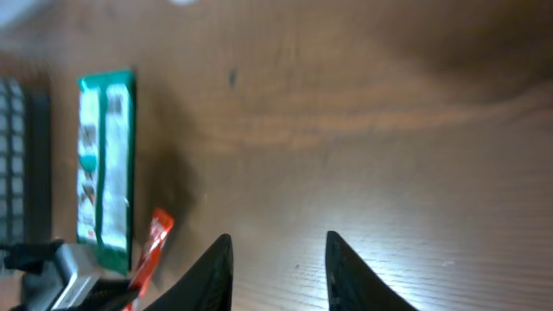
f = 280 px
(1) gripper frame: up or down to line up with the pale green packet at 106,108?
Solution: In the gripper's frame, the vertical direction toward the pale green packet at 106,108 is down.
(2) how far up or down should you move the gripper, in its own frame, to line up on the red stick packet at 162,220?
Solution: In the gripper's own frame, the vertical correction needed to align with the red stick packet at 162,220 is 150 millimetres down.
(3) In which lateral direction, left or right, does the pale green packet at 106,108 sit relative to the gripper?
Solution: Relative to my fingers, the pale green packet at 106,108 is on my left.
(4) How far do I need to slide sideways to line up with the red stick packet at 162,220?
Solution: The arm's lateral step to align the jaws with the red stick packet at 162,220 is 142 millimetres to the left.
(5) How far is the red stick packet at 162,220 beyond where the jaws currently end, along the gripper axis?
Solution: The along-axis distance from the fingertips to the red stick packet at 162,220 works out to 212 millimetres.
